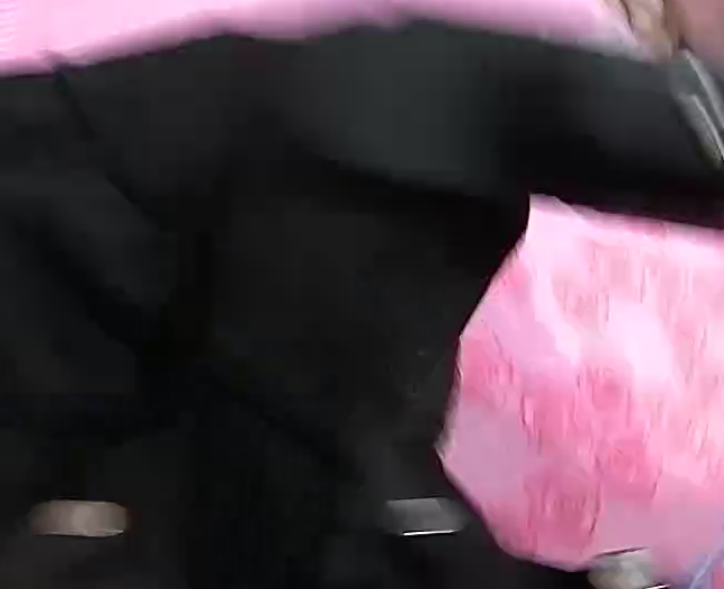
> Quick one: depth of the spot at pixel (635,384)?
1: 265 millimeters 2: 125 millimeters
1: 265 millimeters
> Tell me by how much the spot at pixel (592,358) is farther from the camera than the spot at pixel (55,383).
1: 87 millimeters 2: 32 millimeters 3: 53 millimeters
1: 87 millimeters
> distance camera the spot at pixel (631,542)
1: 408 millimeters 2: 753 millimeters 3: 221 millimeters
3: 221 millimeters
